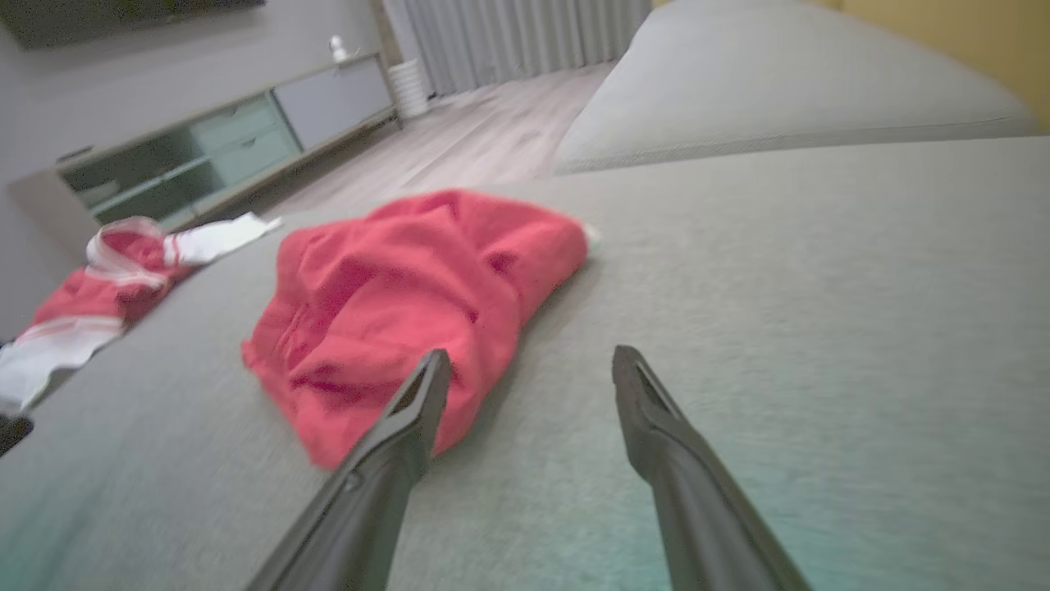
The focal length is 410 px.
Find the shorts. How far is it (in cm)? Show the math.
Pixel: (394, 304)
Opposite edges: (302, 442), (475, 192)
Span in the image = √((475 - 302)² + (442 - 192)²) = 304 px
Real span ≈ 13.6 cm
Distance = focal length × real span / span in the image = 410 × 13.6 / 304 = 18.3 cm
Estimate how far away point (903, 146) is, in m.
0.273
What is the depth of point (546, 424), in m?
0.161
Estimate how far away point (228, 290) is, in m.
0.350
